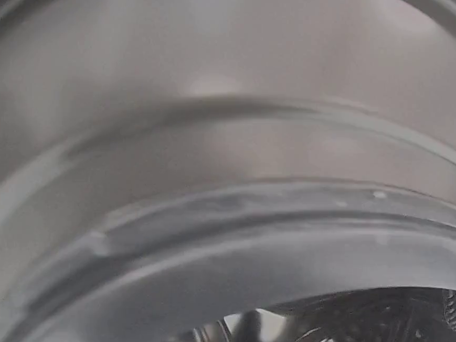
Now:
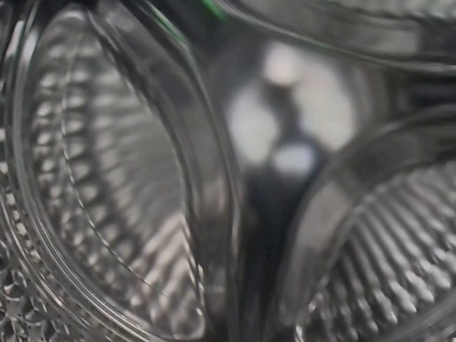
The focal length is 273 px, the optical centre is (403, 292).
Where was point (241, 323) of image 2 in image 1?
out of view
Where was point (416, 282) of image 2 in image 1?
out of view
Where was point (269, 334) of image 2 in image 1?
out of view
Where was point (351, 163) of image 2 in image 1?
out of view
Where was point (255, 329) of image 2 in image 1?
out of view
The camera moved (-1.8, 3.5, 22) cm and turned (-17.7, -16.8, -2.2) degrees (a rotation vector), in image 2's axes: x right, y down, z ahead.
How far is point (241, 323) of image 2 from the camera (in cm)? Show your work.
Match in image 1: out of view, so can't triangulate
Estimated depth ≈ 21.5 cm
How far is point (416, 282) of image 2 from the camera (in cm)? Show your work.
Match in image 1: out of view, so can't triangulate
Estimated depth ≈ 28.1 cm
